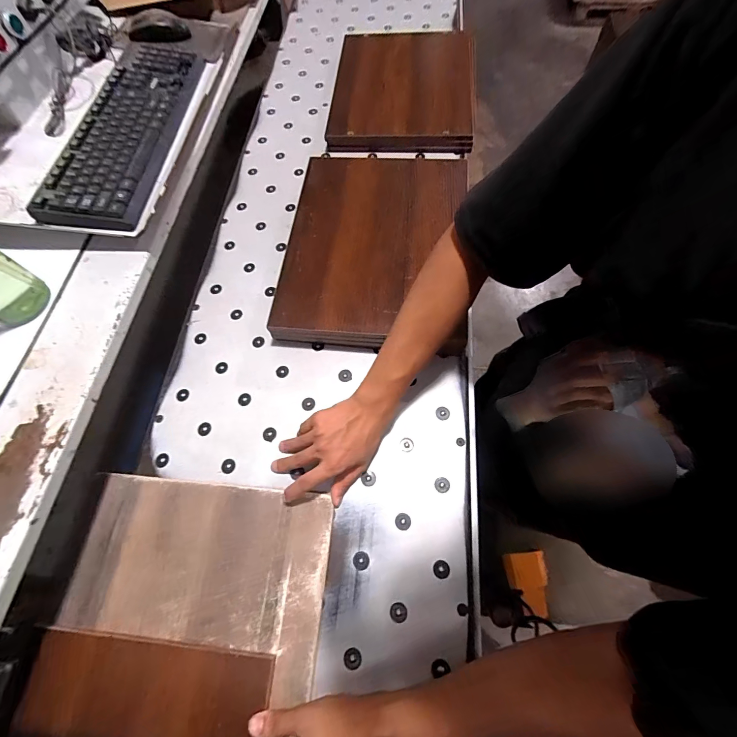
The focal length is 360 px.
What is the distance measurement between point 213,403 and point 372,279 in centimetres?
31.6

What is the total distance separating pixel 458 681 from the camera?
354 mm

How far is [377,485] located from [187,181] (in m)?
0.572

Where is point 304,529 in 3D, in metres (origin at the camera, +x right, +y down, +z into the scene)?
(-0.084, 0.210, 0.467)

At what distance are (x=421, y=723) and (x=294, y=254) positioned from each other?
24.21 inches

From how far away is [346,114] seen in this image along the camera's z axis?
790 millimetres

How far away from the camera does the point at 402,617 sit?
0.430 meters

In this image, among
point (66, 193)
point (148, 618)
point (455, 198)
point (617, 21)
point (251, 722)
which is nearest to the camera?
point (251, 722)

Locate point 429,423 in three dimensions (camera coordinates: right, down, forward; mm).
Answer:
(89, 80, 523)

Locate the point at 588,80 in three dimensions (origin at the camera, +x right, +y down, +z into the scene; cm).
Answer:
(14.7, -19.3, 24.1)

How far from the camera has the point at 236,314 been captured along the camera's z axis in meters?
0.614

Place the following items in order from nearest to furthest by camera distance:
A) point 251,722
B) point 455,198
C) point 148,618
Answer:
point 251,722, point 148,618, point 455,198

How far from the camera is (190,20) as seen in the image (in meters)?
0.714

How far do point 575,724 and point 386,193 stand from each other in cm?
71.3

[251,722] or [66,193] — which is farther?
[66,193]

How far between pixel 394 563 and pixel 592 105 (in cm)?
49.0

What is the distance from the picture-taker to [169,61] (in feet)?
2.130

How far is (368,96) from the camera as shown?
0.806 metres

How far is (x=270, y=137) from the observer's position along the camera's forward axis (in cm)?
79.2

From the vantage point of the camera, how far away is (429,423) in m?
0.524

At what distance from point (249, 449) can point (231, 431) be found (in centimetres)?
4.0

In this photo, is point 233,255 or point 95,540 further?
point 233,255
